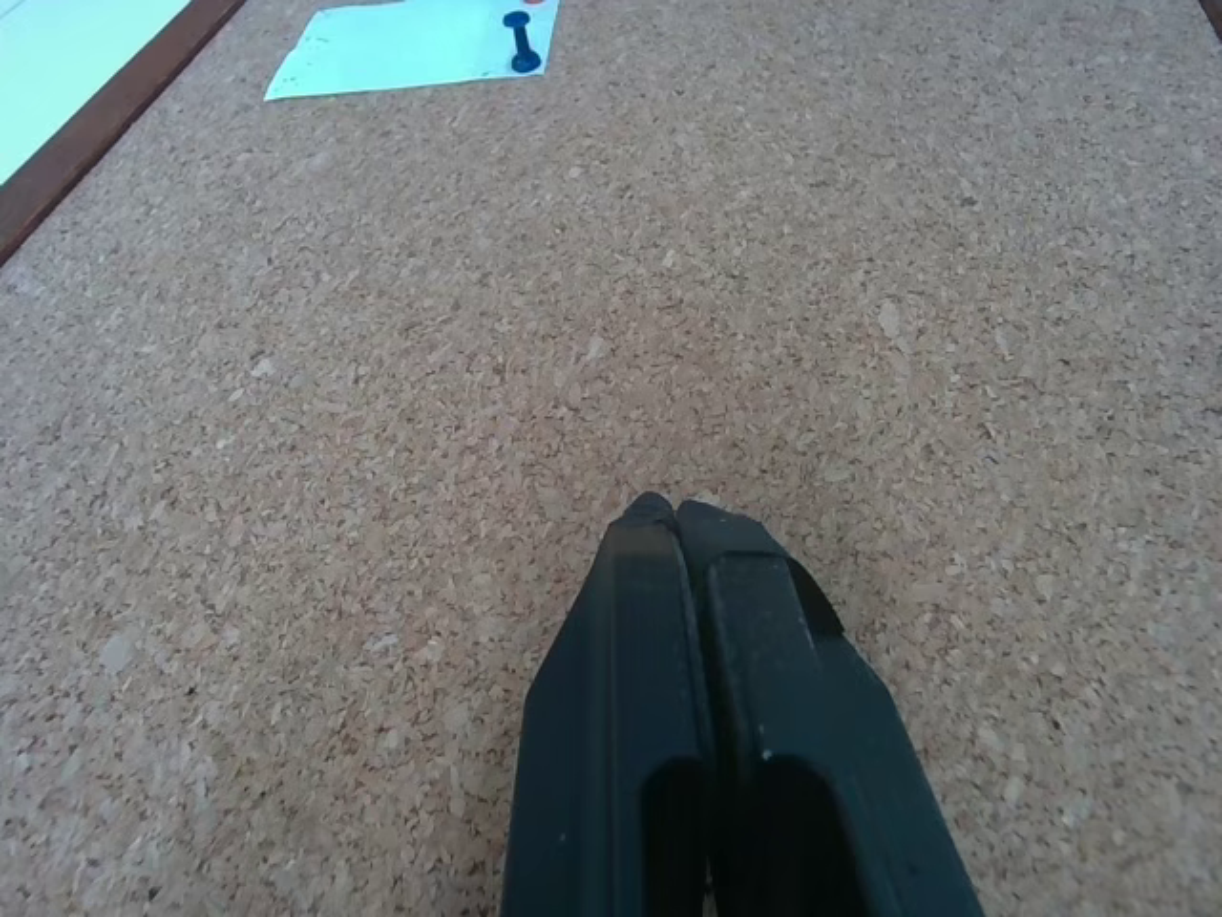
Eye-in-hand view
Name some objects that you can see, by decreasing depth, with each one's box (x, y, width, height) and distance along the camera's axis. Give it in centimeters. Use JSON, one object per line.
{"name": "light blue paper", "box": [265, 0, 294, 101], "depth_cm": 20.2}
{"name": "dark blue push pin", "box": [502, 11, 40, 62], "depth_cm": 18.8}

